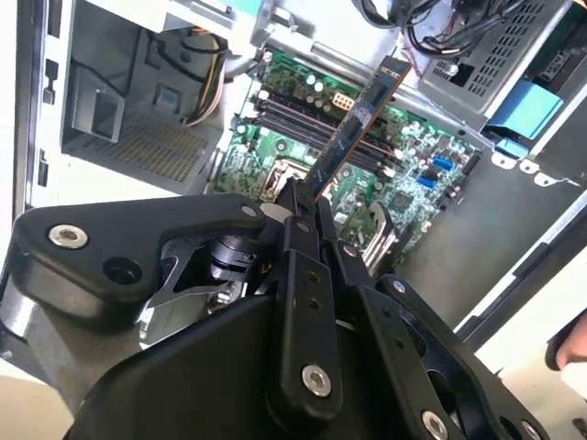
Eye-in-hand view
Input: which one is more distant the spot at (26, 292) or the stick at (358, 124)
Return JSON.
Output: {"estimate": "stick at (358, 124)"}
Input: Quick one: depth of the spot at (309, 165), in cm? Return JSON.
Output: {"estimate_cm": 38.4}
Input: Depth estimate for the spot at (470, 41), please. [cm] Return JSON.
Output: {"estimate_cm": 26.1}
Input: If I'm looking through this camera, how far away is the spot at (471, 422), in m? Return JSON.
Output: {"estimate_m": 0.079}
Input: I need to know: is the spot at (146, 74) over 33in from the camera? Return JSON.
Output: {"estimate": false}
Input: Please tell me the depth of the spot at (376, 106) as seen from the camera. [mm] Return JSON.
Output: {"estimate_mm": 139}
